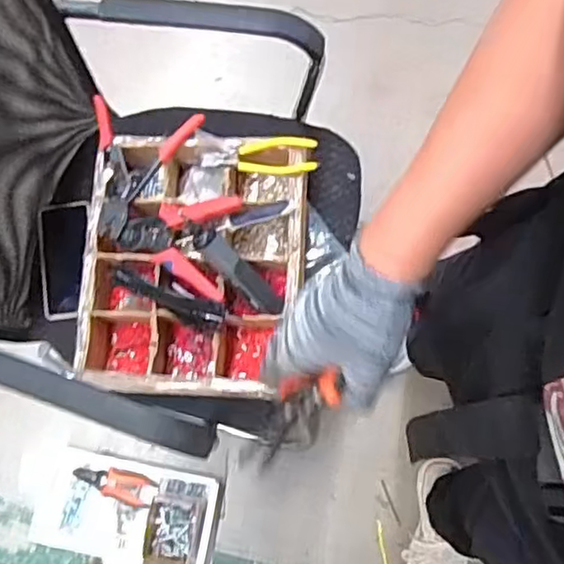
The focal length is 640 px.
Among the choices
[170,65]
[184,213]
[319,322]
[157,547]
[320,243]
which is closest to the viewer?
[319,322]

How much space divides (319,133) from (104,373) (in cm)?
46.3

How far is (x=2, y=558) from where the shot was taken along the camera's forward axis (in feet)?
3.854

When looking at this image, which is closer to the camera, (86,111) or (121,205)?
(121,205)

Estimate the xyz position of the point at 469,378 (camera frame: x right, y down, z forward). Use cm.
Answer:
(12.1, 6.3, 42.1)

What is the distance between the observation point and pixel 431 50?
1423 mm

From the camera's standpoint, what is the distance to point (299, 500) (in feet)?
4.000

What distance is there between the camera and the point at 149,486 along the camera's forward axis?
45.90 inches

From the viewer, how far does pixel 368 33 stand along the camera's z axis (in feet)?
4.669

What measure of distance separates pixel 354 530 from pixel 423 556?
0.431ft

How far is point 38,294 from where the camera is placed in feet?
2.850

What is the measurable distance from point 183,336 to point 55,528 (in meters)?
0.582

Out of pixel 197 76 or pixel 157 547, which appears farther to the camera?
pixel 197 76

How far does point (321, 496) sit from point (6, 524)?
0.601m

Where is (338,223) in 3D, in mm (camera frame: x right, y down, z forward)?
(82, -87, 937)

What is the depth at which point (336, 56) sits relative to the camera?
1373 mm

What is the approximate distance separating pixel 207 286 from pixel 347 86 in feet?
2.454

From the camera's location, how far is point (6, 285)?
846 millimetres

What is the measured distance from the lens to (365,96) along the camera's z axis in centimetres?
134.5

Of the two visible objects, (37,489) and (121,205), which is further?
(37,489)

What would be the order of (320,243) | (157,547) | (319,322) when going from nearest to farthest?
(319,322)
(320,243)
(157,547)

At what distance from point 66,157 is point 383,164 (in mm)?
677

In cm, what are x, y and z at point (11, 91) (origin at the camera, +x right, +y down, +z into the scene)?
(-35.3, -24.9, 80.3)
